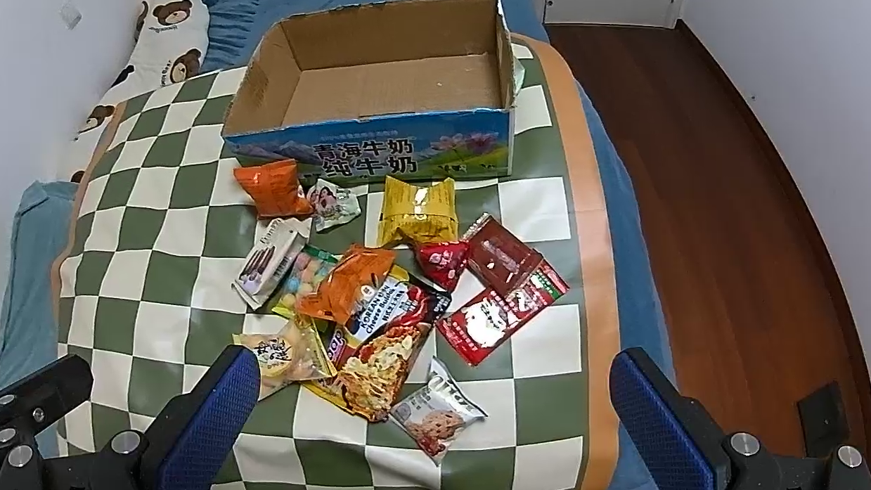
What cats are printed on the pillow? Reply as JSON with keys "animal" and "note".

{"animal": "bear", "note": "The pillow is printed with bears, not cats."}

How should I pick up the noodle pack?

Grip it gently by its edge so the noodles inside don't get crushed.

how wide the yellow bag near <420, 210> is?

Looks like 81 millimeters.

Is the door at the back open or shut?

The white door at the back looks shut.

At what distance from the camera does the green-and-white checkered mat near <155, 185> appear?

Depth: 553 millimeters.

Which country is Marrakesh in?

Morocco

